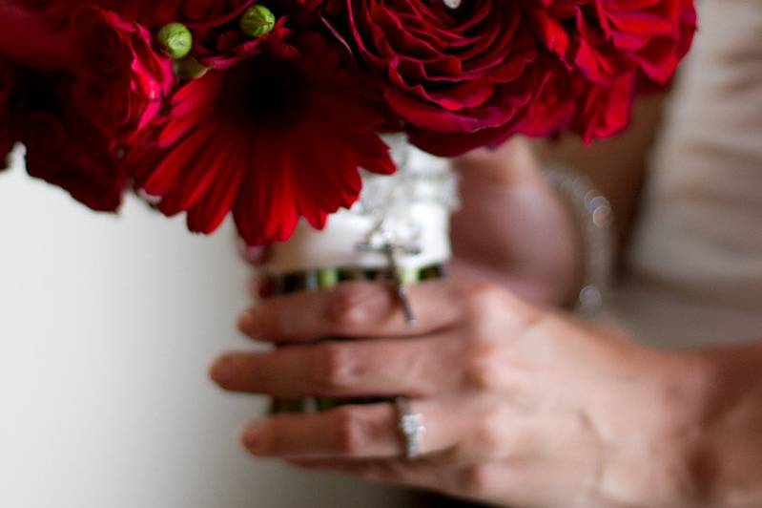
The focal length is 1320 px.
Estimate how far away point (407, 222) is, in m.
0.44
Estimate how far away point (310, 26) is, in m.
0.34
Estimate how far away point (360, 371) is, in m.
0.42
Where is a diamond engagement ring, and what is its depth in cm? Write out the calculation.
Pixel: (410, 428)
Edges: (404, 397), (416, 457)
Size in the image = √((416 - 404)² + (457 - 397)²) = 61 px
Real size ≈ 2.0 cm
Distance = focal length · real size / size in the image = 1320 · 2.0 / 61 = 43.3 cm
